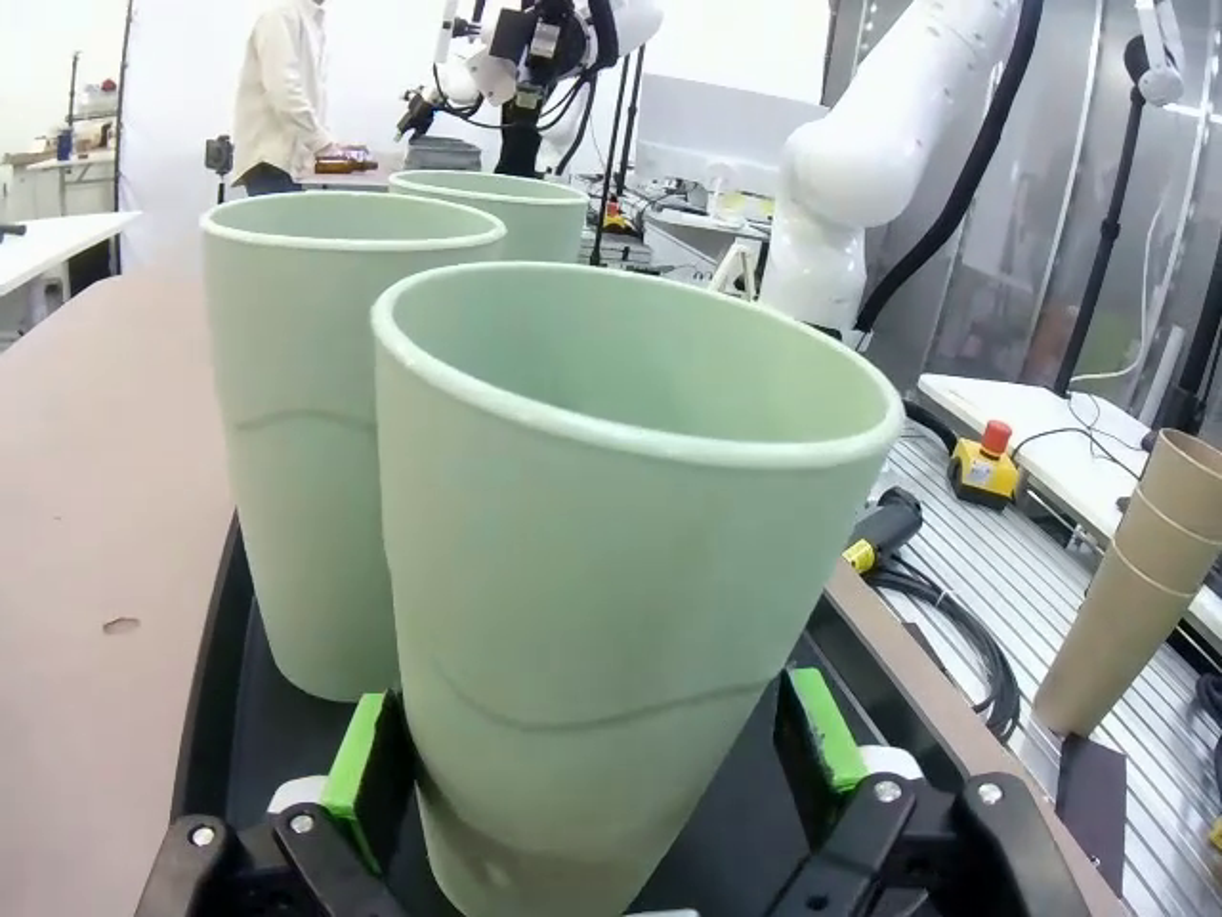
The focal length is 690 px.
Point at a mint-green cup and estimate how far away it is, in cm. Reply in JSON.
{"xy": [631, 463], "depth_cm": 7.2}
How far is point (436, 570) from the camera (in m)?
0.091
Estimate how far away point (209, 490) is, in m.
0.322
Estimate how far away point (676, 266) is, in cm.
240.5
